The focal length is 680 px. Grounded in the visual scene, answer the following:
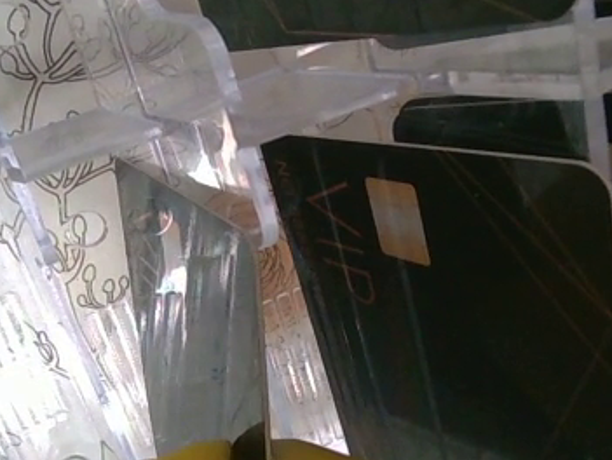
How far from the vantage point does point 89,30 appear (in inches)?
5.11

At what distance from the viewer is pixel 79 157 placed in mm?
136

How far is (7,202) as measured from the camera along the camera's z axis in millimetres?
133

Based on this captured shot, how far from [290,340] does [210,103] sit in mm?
65

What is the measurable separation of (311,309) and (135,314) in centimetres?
4.1

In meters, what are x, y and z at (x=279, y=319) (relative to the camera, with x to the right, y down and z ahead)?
(-0.007, 0.022, 0.166)

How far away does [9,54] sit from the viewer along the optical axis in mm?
125

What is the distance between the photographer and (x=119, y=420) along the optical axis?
156 mm

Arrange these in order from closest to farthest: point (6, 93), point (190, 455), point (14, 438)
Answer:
1. point (190, 455)
2. point (6, 93)
3. point (14, 438)

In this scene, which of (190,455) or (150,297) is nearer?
(190,455)

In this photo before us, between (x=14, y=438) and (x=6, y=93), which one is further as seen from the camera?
(x=14, y=438)

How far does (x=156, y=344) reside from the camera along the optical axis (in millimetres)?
144

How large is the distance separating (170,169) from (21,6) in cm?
4.2

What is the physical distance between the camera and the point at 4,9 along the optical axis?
0.123 metres

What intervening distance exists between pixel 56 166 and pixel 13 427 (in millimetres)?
60

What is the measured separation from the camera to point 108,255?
14.4cm

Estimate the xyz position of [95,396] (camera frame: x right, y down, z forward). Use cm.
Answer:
(-4.8, 3.8, 15.2)

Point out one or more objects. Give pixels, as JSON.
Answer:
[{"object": "thin credit card", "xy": [203, 335]}]
